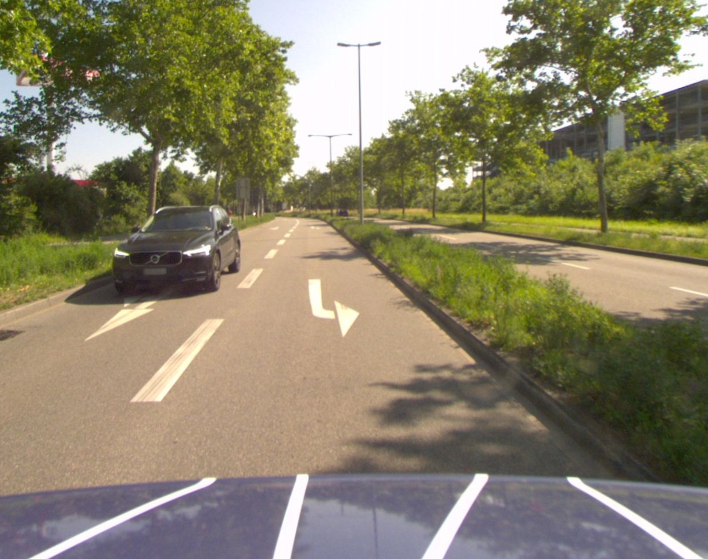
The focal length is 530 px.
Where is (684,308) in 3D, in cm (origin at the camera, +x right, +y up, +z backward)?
(533, -41, -940)

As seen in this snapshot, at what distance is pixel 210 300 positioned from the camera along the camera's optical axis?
9.63 m

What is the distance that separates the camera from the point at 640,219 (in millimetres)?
38423

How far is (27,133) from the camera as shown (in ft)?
59.0

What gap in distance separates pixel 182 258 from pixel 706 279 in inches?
453

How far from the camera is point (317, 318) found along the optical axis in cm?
816

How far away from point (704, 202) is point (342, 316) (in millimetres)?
31215

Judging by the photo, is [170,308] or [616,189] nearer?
[170,308]

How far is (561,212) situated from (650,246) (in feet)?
96.4

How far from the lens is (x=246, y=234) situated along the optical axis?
3075cm

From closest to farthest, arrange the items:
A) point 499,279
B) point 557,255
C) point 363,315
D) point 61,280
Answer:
point 363,315
point 499,279
point 61,280
point 557,255

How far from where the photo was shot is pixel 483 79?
3520 cm

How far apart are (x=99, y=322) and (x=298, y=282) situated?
4.77m

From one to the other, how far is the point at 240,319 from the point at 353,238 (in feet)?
51.9

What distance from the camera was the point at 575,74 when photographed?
2137 cm

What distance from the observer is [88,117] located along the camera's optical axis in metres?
19.7

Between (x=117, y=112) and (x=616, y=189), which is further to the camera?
(x=616, y=189)

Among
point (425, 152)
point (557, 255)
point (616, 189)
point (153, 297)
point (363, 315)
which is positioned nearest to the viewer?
point (363, 315)

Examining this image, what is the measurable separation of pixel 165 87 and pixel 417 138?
118 ft

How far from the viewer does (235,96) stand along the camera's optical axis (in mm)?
24027

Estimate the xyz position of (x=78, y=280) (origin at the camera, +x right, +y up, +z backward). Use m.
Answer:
(-5.78, -0.02, -10.57)

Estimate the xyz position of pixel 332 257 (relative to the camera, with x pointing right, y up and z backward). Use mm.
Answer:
(-844, 790, -17644)

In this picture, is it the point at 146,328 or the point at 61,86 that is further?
the point at 61,86
